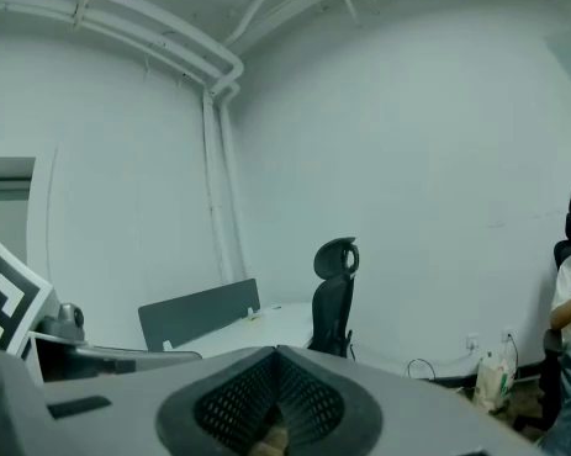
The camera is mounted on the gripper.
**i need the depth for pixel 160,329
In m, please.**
0.694 m.

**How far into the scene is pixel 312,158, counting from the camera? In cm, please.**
133.9 cm.

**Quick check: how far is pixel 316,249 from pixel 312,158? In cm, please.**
65.8 cm.

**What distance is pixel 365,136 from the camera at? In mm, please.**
1170 mm.

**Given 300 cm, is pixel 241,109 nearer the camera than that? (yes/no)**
Yes.

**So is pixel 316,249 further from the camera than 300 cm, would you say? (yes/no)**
No.

